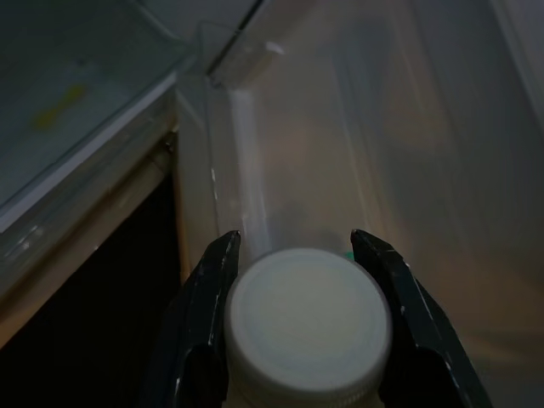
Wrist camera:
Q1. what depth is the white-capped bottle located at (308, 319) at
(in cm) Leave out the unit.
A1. 7.2

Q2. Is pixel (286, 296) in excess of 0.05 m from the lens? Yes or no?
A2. yes

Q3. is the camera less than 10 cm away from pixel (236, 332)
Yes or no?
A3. yes

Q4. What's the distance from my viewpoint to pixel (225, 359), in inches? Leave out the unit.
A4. 2.8

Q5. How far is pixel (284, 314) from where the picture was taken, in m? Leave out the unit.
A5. 0.072

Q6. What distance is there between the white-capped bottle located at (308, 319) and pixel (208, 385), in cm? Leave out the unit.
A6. 2.4

